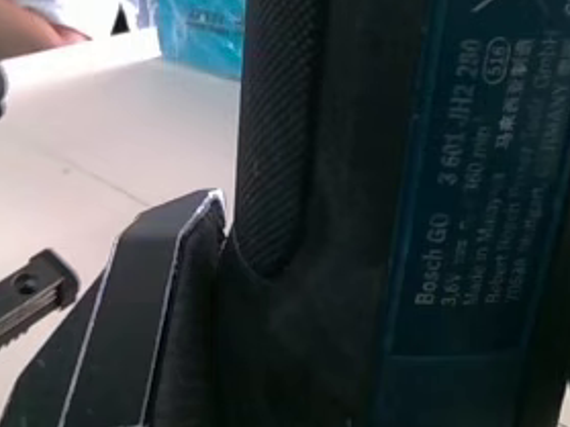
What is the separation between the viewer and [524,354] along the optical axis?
0.072 m

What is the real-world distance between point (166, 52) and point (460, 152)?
0.698 meters

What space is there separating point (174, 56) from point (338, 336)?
27.01 inches

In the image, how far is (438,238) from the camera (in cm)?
6.5

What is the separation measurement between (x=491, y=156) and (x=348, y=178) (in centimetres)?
1.1

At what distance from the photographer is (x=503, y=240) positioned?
6.6 cm

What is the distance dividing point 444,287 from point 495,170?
1.1 cm

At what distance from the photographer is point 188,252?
0.254 feet

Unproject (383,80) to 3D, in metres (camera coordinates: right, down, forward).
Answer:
(0.008, -0.010, 0.061)

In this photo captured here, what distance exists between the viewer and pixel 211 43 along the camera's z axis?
0.694 meters

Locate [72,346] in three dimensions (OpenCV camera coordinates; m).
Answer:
(-0.017, 0.011, 0.066)

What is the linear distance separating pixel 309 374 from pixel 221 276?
14 mm

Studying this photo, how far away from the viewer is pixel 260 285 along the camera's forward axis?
7.4 cm

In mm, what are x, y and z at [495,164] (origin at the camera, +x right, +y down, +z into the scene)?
(17, -4, 63)

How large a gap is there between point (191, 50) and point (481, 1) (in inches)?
26.59

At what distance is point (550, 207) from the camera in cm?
6.5

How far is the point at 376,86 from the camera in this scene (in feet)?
0.201

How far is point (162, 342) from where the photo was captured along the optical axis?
6.5cm
